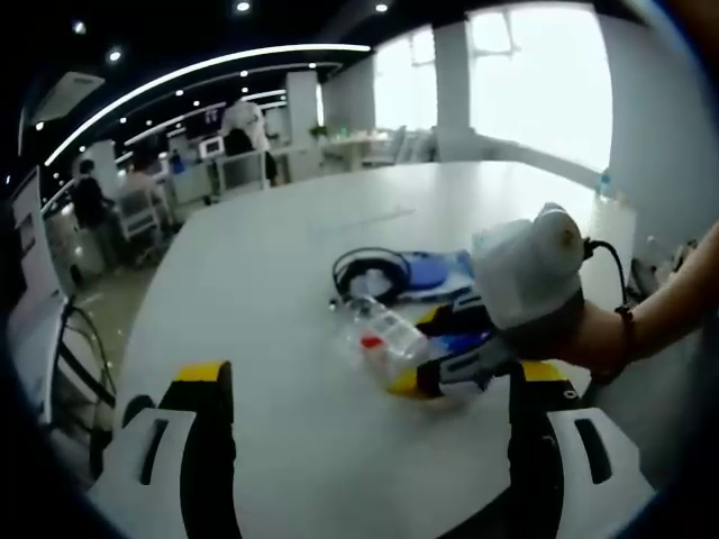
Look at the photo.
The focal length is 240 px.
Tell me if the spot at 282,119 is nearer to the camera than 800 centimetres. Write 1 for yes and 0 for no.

1

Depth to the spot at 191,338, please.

Approximately 27.9 centimetres.

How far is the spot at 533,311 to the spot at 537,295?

Around 0.9 centimetres.

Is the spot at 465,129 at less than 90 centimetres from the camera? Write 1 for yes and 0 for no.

0

